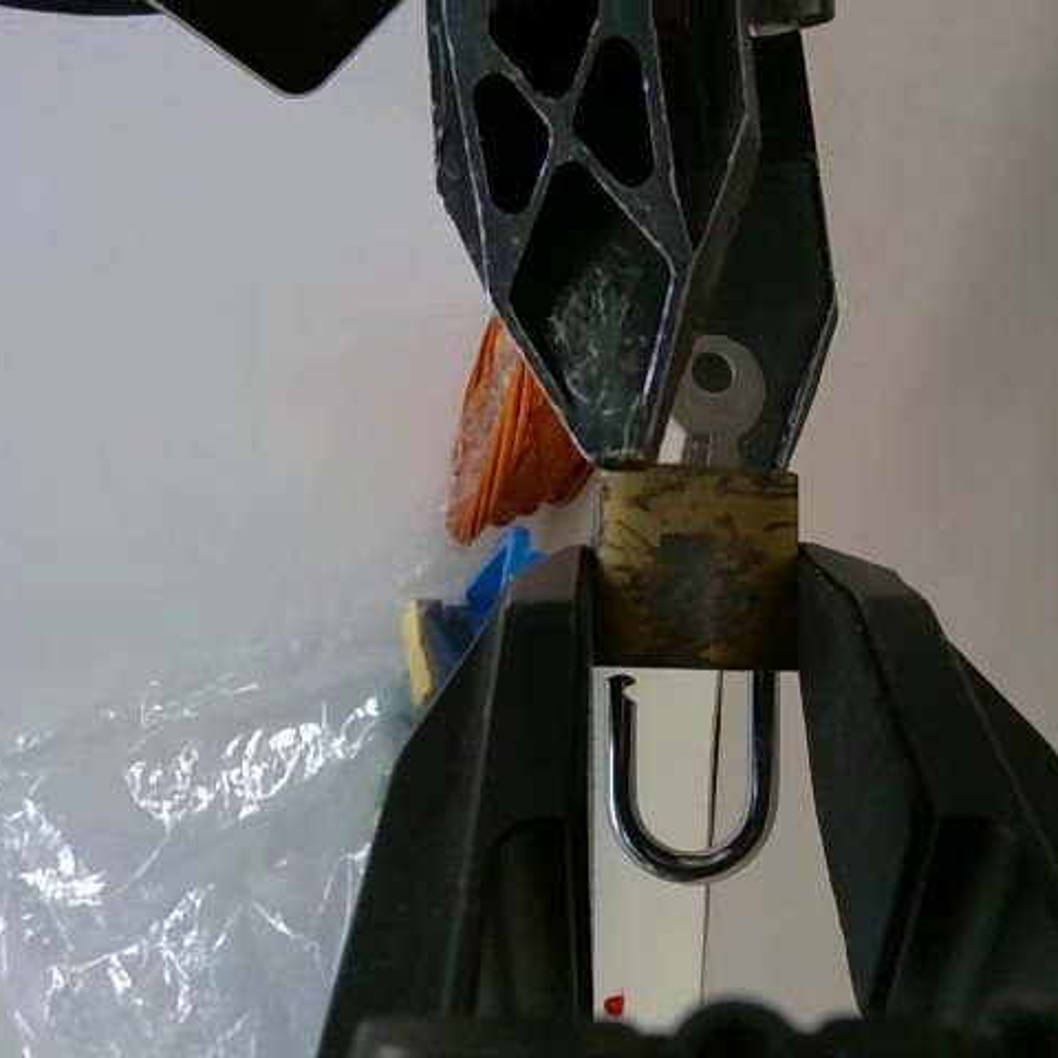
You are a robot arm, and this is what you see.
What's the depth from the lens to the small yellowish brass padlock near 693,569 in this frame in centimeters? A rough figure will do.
10
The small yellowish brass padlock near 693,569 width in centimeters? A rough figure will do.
2
